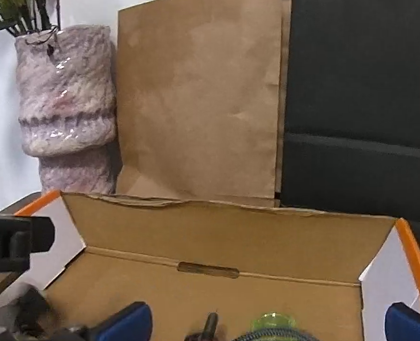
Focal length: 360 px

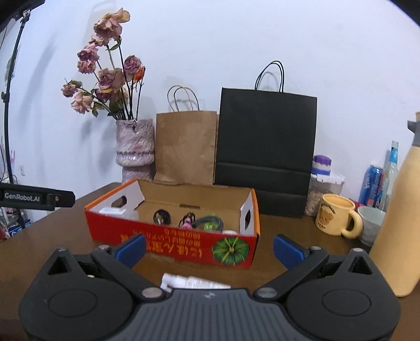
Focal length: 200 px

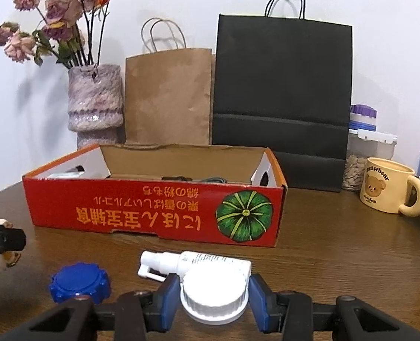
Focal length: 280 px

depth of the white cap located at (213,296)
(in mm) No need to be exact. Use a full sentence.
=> Along the camera's viewing axis, the white cap located at (213,296) is 127 mm out.
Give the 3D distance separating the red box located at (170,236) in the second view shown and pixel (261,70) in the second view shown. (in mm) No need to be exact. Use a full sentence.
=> The red box located at (170,236) in the second view shown and pixel (261,70) in the second view shown sit about 533 mm from each other.
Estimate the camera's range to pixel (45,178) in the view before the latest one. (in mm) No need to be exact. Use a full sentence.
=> The picture puts pixel (45,178) in the view before the latest one at a depth of 919 mm.
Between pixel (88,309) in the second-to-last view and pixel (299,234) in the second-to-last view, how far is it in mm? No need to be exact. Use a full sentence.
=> Pixel (299,234) in the second-to-last view and pixel (88,309) in the second-to-last view are 454 mm apart.
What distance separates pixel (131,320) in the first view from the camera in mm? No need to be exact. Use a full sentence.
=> Relative to the camera, pixel (131,320) in the first view sits at a depth of 110 mm.
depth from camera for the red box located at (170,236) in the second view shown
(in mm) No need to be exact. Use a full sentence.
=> The z-distance from the camera to the red box located at (170,236) in the second view shown is 305 mm.
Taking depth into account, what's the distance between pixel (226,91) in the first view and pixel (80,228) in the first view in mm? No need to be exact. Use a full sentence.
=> The vector from pixel (226,91) in the first view to pixel (80,228) in the first view has a length of 206 mm.
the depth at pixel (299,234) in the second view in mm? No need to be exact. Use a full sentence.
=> The distance between the lens and pixel (299,234) in the second view is 418 mm.
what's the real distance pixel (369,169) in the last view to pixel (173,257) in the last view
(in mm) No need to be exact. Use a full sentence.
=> Taking depth into account, pixel (369,169) in the last view and pixel (173,257) in the last view are 373 mm apart.
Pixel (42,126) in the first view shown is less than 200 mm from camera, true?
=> No
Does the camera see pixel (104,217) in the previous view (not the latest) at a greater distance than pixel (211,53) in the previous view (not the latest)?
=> No
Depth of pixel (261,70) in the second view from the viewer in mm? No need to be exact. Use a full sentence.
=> The distance from the camera to pixel (261,70) in the second view is 507 mm.
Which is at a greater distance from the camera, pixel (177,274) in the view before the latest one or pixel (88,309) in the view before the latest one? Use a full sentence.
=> Between pixel (177,274) in the view before the latest one and pixel (88,309) in the view before the latest one, the one lying at greater depth is pixel (177,274) in the view before the latest one.
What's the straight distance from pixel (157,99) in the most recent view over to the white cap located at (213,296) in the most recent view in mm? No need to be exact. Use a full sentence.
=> Measured in 3D, the distance from pixel (157,99) in the most recent view to the white cap located at (213,296) in the most recent view is 510 mm.
